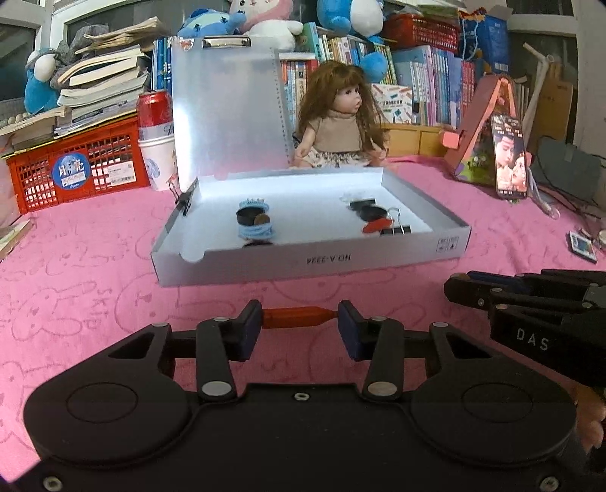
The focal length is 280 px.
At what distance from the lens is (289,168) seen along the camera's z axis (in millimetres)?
520

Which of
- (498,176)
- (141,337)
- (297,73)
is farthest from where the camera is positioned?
(297,73)

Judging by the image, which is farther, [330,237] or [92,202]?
[92,202]

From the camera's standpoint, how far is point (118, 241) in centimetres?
30.0

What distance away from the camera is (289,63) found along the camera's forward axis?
1.724ft

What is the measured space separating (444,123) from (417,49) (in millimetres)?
228

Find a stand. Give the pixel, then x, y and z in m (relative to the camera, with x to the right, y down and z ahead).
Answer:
[475,164], at (0.362, -0.153, 0.496)

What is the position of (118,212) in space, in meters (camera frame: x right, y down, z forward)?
(-0.292, -0.042, 0.383)

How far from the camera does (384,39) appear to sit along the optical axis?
0.616 meters

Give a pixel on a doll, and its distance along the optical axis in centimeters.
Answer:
[341, 125], 51.8 centimeters

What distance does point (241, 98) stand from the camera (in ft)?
1.617

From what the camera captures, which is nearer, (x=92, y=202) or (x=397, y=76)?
(x=92, y=202)

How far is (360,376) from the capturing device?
0.154 metres

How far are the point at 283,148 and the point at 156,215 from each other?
0.883ft

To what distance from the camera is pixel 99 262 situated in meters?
0.256

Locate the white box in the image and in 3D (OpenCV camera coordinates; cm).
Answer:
(311, 261), at (0.8, 1.9, 23.3)

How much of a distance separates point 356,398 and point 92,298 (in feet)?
0.830

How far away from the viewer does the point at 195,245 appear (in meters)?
0.283

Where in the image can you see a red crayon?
[294,317]

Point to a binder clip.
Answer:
[396,228]

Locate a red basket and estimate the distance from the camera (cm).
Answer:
[76, 167], 44.0 cm

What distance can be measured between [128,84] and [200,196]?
287 mm

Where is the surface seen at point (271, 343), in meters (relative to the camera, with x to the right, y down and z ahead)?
(-0.020, 0.070, 0.179)
